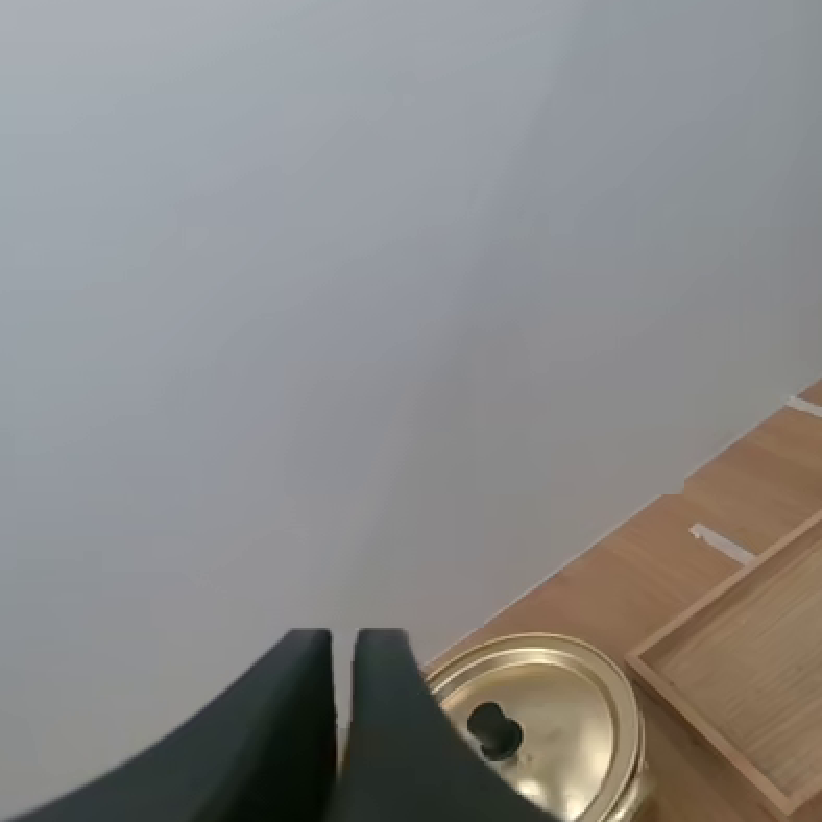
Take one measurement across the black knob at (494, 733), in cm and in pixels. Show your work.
Physical size ≈ 3.7 cm
Endpoints: (473, 712), (514, 753)
Apparent size = sqrt((514 - 473)^2 + (753 - 712)^2) = 58 px
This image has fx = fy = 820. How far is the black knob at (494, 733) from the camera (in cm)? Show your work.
Distance from the camera = focal length * physical size / apparent size = 820 * 3.7 / 58 = 52.3 cm
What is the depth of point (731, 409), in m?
0.711
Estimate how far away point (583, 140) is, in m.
0.589
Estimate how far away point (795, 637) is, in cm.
57.8
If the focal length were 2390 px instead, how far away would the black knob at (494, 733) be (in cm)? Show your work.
Distance from the camera = focal length * physical size / apparent size = 2390 * 3.7 / 58 = 152.5 cm
